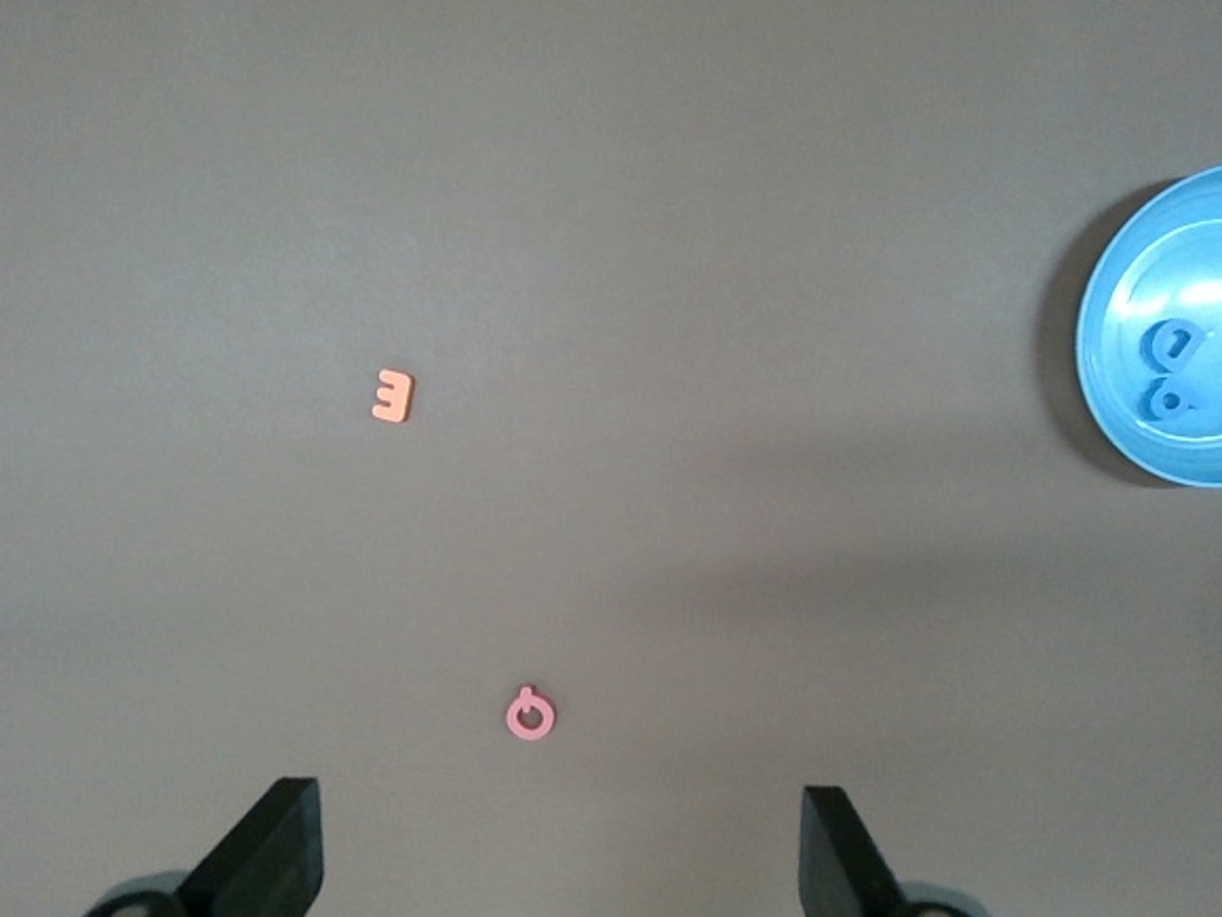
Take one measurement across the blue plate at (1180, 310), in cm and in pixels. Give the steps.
Physical size ≈ 18.3 cm
Opposite edges: (1178, 184), (1178, 481)
Size in the image = 481 − 184 = 297 px
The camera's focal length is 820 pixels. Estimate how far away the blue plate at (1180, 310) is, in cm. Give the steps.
Depth = focal length × physical size ÷ size in the image = 820 × 18.3 ÷ 297 = 50.5 cm
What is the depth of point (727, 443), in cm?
54.2
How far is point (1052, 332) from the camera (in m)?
0.528
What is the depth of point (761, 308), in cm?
52.6
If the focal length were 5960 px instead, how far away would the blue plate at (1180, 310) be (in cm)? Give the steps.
Depth = focal length × physical size ÷ size in the image = 5960 × 18.3 ÷ 297 = 367.2 cm
